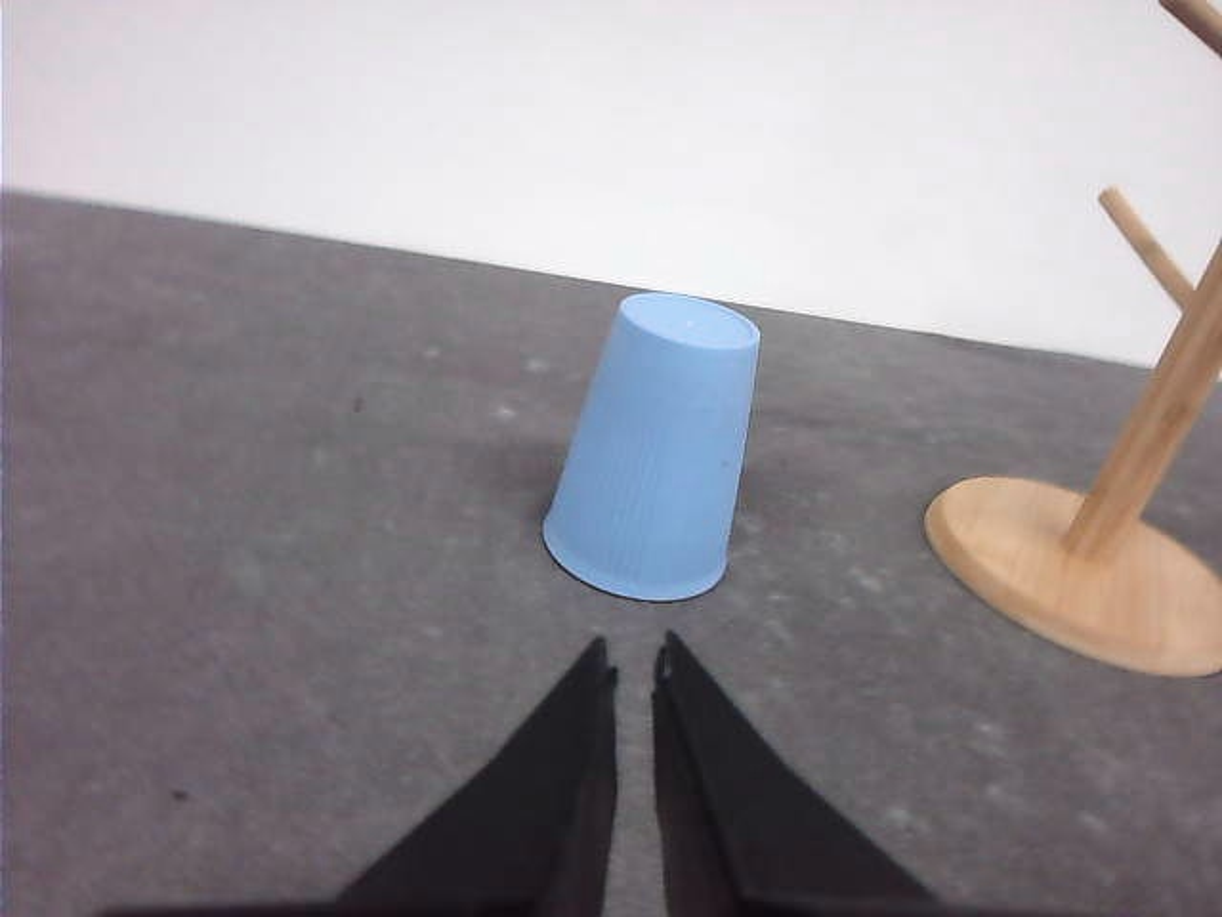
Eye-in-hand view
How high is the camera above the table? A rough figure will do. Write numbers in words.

Twenty-two centimetres

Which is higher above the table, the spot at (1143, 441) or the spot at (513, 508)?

The spot at (1143, 441)

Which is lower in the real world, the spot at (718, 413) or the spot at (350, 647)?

The spot at (350, 647)

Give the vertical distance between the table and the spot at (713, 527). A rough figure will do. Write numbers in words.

Three centimetres

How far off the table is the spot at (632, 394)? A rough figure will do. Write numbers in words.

Nine centimetres

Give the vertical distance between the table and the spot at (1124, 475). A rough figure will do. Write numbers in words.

Six centimetres

